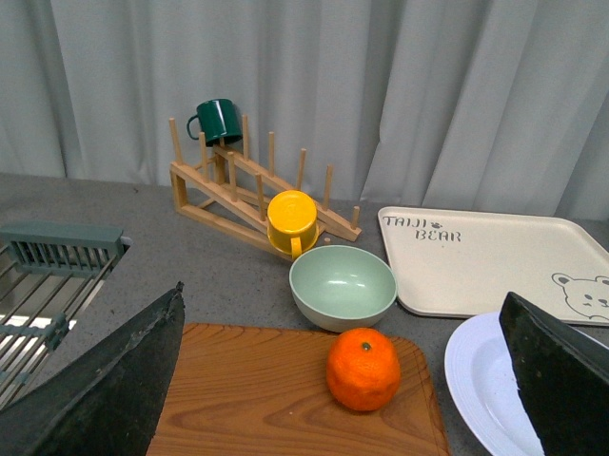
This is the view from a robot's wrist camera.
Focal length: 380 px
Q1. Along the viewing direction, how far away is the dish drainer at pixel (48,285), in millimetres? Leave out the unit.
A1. 616

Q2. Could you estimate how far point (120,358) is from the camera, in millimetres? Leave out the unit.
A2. 71

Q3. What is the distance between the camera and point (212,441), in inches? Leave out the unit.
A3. 13.8

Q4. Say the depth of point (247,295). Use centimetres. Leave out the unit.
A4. 52.7

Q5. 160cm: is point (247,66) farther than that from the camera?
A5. nope

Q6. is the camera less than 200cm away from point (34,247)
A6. yep

